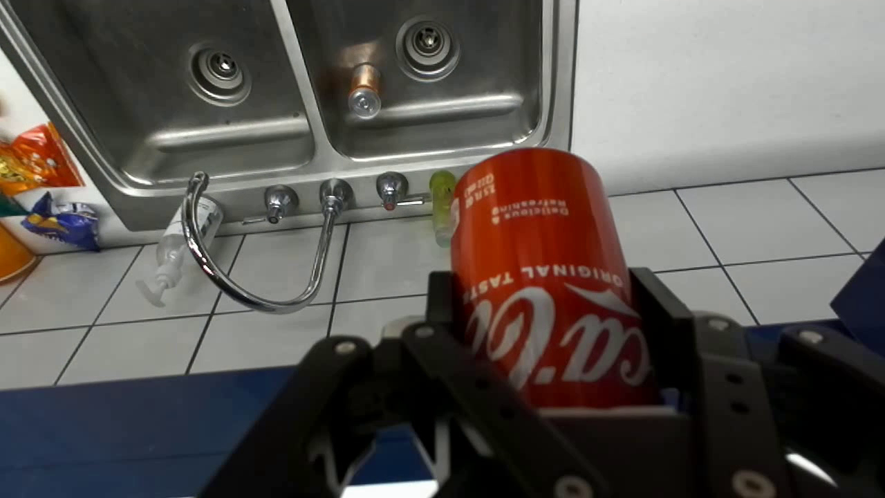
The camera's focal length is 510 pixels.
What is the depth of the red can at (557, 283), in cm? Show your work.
Real size ~ 5.1 cm
Edge pixels: (463, 307), (626, 266)
Size in the image = sqrt((626 - 463)**2 + (307 - 266)**2) = 168 px
Depth = focal length * real size / size in the image = 510 * 5.1 / 168 = 15.5 cm
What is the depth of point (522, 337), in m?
0.13
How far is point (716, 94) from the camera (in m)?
0.80
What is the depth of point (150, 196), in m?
0.92
